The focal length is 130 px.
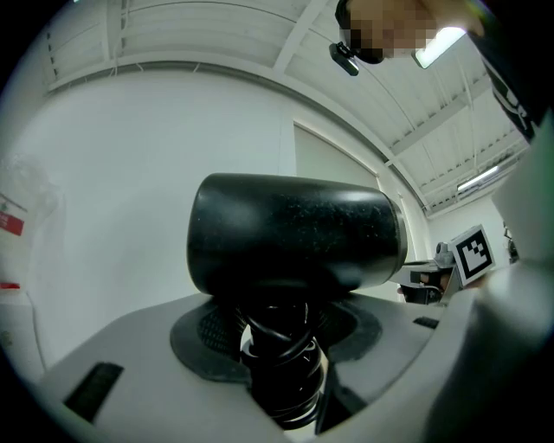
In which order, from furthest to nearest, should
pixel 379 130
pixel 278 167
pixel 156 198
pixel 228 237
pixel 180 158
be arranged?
pixel 379 130 > pixel 278 167 > pixel 180 158 > pixel 156 198 > pixel 228 237

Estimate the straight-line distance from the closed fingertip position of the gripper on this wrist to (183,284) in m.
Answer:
0.348

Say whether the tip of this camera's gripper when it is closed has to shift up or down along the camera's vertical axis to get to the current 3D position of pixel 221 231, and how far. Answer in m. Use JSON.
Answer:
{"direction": "up", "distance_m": 0.048}

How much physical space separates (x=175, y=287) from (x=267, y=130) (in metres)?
0.842

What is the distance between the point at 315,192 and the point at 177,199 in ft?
1.481

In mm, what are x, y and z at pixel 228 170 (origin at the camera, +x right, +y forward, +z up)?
(-191, 473, 196)

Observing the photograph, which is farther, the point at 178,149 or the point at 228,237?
the point at 178,149

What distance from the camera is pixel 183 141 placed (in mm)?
432

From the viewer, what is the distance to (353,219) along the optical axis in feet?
0.240

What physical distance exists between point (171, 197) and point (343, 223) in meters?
0.481

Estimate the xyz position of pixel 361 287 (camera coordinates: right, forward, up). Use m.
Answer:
(0.065, 0.084, -0.051)

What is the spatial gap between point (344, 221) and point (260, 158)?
0.580 metres

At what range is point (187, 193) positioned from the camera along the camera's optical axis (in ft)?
1.252

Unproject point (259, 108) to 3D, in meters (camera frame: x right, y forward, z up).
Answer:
(-0.124, 0.734, 0.780)

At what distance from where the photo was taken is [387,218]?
7.4cm

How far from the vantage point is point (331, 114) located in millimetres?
1268

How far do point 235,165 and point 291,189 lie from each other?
49.9 cm

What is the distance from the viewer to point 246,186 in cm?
7.7

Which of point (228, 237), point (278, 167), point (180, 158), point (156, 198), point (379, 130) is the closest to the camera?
point (228, 237)

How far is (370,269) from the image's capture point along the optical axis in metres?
0.074

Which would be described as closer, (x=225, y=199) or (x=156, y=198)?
(x=225, y=199)

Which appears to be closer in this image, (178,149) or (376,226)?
(376,226)

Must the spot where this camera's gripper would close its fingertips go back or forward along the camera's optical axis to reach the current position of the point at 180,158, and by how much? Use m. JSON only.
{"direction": "forward", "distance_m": 0.295}

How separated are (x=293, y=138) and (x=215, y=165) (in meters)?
0.537

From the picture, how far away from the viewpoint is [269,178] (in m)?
0.084

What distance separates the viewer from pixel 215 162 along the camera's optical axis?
1.522 ft

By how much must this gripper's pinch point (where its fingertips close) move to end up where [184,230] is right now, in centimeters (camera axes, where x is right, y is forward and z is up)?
(-28.5, 23.5, 2.5)
